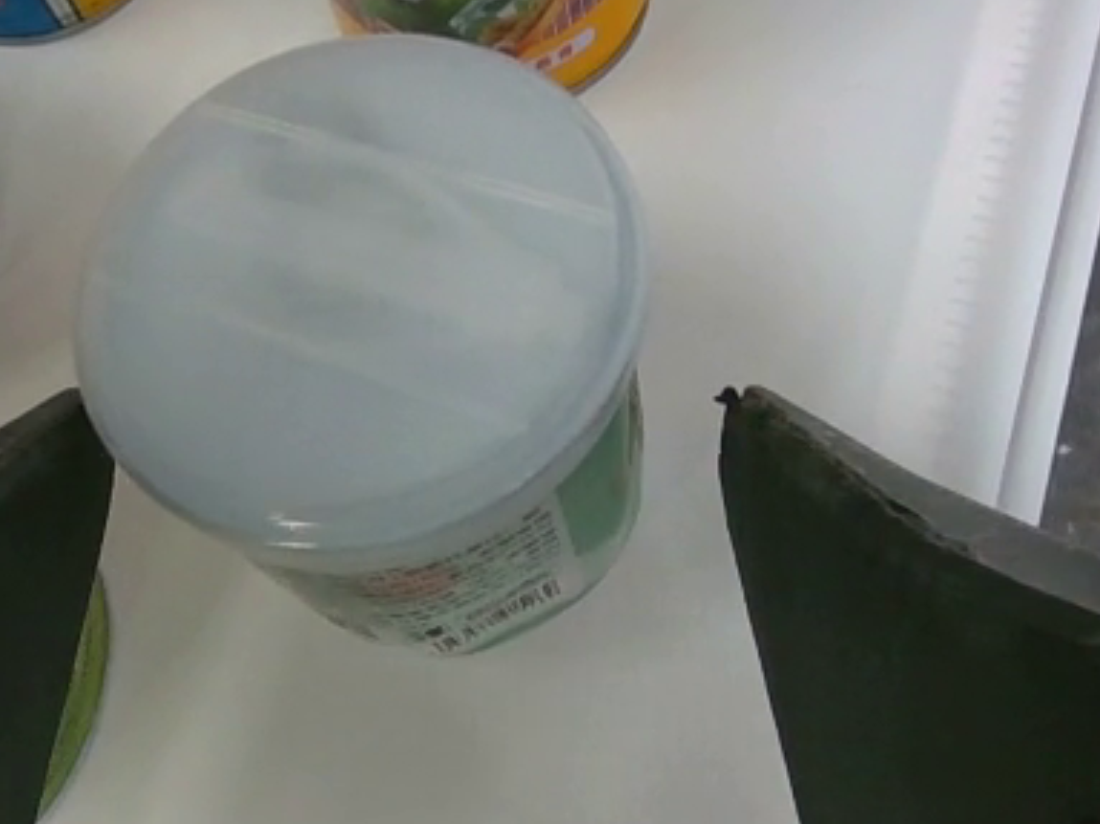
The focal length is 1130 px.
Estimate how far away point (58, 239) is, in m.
0.22
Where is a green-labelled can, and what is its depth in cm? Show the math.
Pixel: (360, 308)
Endpoints: (76, 339), (638, 347)
Size in the image = sqrt((638 - 76)^2 + (347 - 339)^2) = 562 px
Actual size ≈ 6.4 cm
Depth = focal length * actual size / size in the image = 1130 * 6.4 / 562 = 12.9 cm
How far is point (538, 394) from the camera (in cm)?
11.7
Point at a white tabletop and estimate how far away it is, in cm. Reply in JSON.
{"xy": [799, 93], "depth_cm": 20.4}
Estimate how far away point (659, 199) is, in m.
0.20
